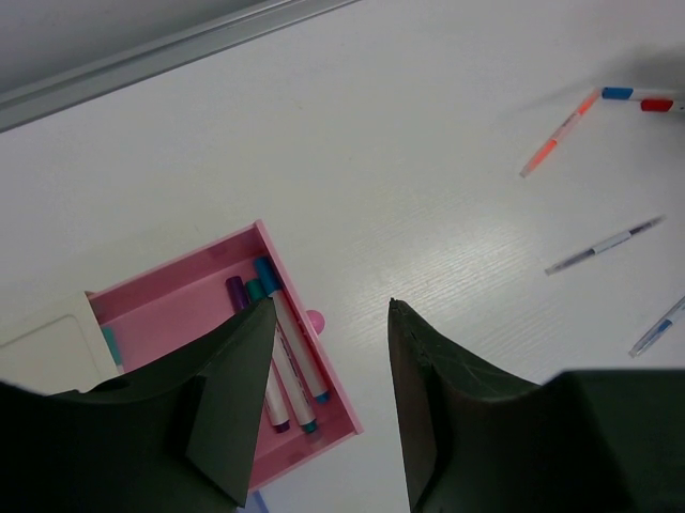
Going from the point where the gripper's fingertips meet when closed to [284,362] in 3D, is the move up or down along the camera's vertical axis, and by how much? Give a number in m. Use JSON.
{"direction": "down", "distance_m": 0.061}

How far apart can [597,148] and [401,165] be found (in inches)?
9.07

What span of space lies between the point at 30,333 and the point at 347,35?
1.405 ft

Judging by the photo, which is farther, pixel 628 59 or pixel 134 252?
pixel 628 59

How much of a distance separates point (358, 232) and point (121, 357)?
0.240 metres

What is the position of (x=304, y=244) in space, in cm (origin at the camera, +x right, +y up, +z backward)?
(-4.3, 1.3, -42.8)

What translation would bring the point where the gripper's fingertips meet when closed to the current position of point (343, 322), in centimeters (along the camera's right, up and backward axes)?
(0.3, -4.6, -26.5)

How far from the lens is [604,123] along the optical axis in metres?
0.484

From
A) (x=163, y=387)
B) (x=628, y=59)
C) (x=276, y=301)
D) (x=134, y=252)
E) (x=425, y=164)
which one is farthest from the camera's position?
(x=628, y=59)

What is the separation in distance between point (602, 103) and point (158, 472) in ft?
1.902

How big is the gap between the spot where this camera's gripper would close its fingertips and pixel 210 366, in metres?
0.066

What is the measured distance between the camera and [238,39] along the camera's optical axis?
47.1 cm

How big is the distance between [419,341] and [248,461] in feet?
0.191

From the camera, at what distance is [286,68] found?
46.8 centimetres

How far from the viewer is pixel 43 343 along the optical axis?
0.796ft

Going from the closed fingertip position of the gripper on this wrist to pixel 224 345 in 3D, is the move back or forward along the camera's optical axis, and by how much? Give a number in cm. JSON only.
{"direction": "back", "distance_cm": 5.1}

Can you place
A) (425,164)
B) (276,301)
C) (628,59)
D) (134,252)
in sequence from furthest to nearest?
(628,59)
(425,164)
(134,252)
(276,301)

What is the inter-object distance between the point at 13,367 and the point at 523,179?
471 mm

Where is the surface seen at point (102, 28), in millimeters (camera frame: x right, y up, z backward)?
(-253, 237, -429)

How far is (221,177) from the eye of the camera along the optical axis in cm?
43.6

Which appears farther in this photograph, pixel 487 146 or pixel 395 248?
pixel 487 146

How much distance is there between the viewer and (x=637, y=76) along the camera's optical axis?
50.1cm

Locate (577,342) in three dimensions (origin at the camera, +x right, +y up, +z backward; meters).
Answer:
(0.237, -0.088, -0.427)

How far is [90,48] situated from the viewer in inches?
17.41

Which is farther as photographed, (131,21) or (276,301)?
(131,21)

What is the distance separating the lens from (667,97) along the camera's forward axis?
0.497m

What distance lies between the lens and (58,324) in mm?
246
